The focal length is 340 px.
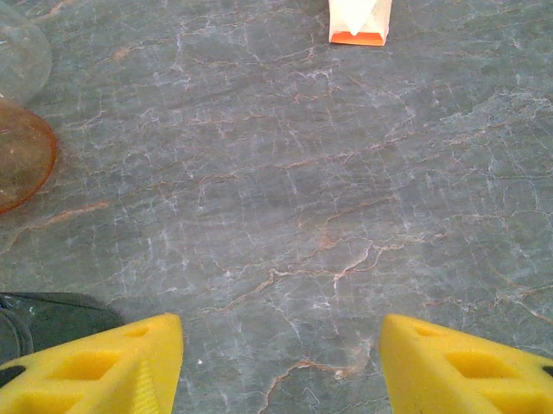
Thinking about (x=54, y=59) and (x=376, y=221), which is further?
(x=54, y=59)

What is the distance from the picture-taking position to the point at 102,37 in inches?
14.06

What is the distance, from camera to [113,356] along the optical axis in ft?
0.23

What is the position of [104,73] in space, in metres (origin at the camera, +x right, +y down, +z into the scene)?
(-0.178, -0.132, 0.339)

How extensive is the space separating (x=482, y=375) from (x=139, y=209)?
0.879 feet

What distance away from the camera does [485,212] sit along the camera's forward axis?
26.2 cm

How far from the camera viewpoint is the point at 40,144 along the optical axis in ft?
1.02

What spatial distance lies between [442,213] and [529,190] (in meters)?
0.07

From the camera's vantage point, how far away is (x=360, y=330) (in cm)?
23.8

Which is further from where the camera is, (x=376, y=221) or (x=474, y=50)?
(x=474, y=50)

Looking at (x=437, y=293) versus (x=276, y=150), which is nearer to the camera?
(x=437, y=293)

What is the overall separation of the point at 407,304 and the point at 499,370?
0.19m

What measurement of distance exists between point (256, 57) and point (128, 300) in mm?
250

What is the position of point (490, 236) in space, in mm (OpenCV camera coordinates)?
(160, 25, 255)

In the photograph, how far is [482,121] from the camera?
29.1 centimetres

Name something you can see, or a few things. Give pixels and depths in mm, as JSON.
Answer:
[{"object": "desk", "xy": [285, 172], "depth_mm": 285}]

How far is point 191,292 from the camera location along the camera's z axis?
255mm

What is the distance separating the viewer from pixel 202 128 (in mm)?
307
